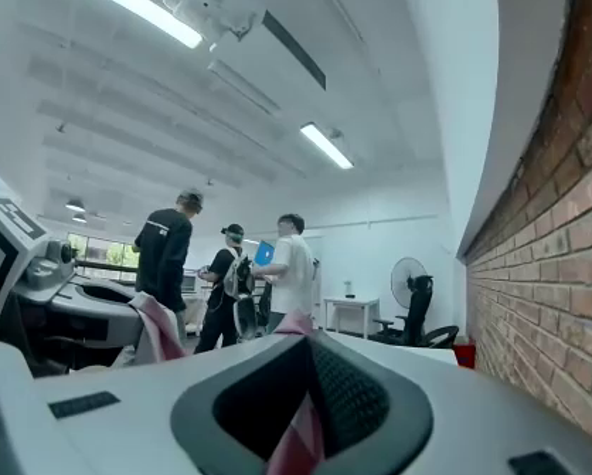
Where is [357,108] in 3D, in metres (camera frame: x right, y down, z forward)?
(0.770, -1.648, 2.378)

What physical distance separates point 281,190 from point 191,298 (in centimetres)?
359.8

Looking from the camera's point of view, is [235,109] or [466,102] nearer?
[466,102]

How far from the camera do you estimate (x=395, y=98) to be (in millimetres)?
2052

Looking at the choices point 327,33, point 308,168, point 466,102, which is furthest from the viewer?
point 308,168

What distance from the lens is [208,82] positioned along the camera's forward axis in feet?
7.524

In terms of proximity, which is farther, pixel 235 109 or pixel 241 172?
pixel 241 172

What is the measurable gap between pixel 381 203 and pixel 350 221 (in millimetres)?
716

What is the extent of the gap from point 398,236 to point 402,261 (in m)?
0.536

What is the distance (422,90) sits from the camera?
5.940 feet

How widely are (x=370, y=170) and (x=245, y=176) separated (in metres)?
3.306

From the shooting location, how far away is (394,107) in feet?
7.216

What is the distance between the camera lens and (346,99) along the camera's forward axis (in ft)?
7.470

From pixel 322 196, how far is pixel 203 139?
9.062ft

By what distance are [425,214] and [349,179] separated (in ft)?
5.638

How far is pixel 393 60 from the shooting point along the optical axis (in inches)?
61.23

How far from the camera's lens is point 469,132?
0.502 metres

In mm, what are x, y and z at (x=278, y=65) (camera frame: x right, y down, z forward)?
(-174, -1449, 1502)

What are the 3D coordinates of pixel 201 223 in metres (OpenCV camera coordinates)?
(-3.493, -0.503, 7.588)

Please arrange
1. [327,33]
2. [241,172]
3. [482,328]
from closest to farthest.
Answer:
[482,328]
[327,33]
[241,172]

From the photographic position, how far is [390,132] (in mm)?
2719

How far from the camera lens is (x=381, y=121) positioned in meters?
2.509

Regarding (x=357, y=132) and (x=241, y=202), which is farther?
(x=241, y=202)
